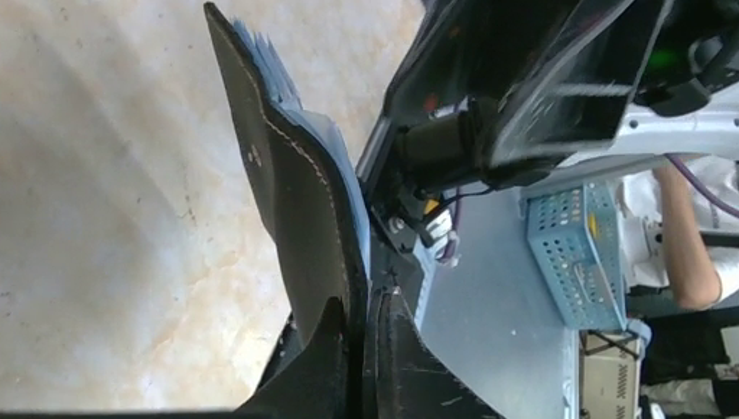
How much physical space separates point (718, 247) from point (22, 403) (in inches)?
58.63

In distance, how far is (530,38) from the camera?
0.270m

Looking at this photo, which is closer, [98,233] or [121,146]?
[98,233]

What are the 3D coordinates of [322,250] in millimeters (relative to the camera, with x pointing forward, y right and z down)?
(142, -11, 9)

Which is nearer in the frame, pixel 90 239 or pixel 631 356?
pixel 90 239

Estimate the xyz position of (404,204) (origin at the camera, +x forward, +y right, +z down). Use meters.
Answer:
(0.501, 0.028, -0.004)

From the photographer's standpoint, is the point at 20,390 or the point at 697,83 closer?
the point at 20,390

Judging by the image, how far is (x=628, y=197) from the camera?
147.4 cm

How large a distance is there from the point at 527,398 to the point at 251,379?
471 mm

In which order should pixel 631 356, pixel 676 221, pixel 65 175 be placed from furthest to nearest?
pixel 631 356 → pixel 676 221 → pixel 65 175

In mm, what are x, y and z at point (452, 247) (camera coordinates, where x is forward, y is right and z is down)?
(605, 80, 37)

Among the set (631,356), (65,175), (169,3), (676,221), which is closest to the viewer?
(65,175)

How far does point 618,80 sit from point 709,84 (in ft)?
0.456

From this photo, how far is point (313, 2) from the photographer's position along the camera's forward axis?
0.487 m

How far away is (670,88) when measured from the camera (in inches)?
13.79

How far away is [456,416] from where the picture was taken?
8.3 cm

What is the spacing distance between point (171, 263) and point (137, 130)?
65 mm

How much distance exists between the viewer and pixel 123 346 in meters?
0.262

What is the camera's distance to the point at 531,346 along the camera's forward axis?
0.771m

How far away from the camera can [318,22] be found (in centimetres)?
48.6

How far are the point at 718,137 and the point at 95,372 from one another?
471mm

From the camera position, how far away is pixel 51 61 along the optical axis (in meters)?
0.264

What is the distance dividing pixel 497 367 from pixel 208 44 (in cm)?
44.3
